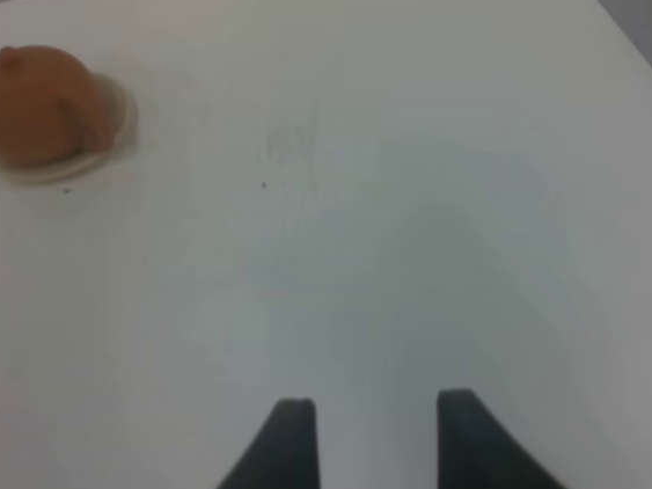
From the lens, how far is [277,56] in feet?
1.866

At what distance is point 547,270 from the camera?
402 millimetres

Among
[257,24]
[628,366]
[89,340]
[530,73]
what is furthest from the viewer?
[257,24]

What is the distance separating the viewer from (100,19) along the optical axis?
0.649 m

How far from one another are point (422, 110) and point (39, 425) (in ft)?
1.049

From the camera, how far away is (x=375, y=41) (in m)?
0.559

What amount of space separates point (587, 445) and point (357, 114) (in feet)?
0.915

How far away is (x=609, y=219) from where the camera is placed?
41.6 centimetres

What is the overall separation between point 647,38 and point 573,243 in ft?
2.916

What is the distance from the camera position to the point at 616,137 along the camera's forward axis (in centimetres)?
45.5

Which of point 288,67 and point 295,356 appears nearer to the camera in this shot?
point 295,356

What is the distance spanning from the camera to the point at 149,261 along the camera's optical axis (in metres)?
0.458

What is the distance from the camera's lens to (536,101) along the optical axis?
487 millimetres

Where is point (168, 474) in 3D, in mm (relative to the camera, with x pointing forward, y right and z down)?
(366, -82, 119)

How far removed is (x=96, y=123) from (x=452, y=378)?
305 mm

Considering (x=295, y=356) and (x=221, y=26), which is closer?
(x=295, y=356)

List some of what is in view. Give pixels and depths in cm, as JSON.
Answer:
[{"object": "disc", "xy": [115, 99], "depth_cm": 55.4}, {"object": "teapot", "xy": [33, 103], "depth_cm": 47.2}]

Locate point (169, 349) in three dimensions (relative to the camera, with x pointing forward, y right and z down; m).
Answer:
(0.414, -0.092, 0.062)
